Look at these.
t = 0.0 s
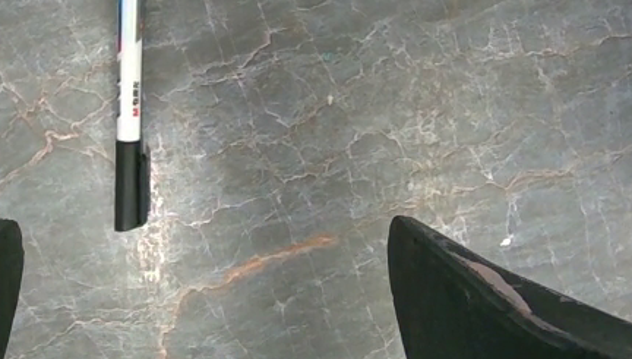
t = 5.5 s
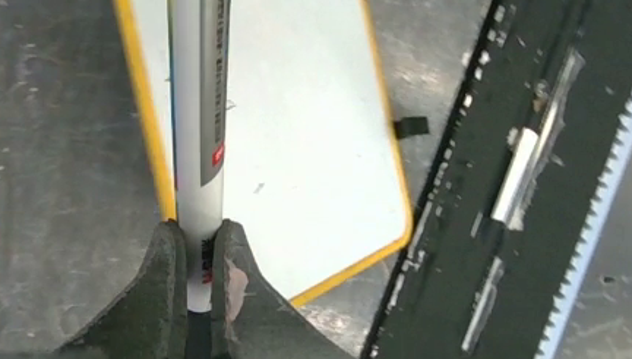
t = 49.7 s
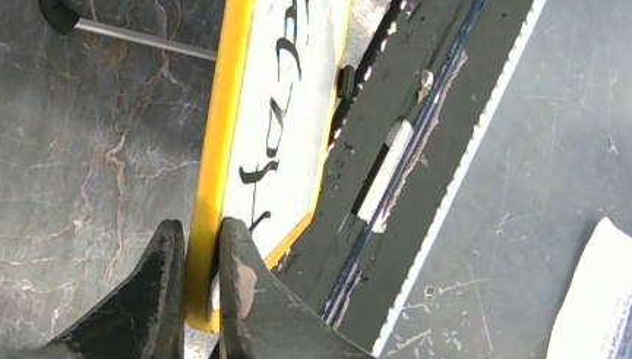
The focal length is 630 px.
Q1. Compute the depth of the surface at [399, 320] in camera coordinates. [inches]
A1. About 18 in

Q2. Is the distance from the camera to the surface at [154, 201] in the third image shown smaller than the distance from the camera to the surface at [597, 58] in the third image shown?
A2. Yes

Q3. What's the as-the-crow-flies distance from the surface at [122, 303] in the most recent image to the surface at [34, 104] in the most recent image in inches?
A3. About 7 in

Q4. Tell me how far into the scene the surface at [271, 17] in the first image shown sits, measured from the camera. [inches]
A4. About 10 in

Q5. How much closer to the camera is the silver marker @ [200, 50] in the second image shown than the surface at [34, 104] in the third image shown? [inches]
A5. 6 in

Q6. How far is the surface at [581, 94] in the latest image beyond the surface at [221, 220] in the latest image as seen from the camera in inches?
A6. About 17 in

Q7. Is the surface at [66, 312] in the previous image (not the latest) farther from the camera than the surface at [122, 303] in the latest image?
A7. Yes

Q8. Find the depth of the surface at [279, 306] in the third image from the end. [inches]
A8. About 12 in

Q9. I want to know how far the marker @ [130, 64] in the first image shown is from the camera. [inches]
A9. About 10 in

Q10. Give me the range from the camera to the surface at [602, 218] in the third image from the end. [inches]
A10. About 12 in

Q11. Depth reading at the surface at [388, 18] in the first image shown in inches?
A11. About 11 in

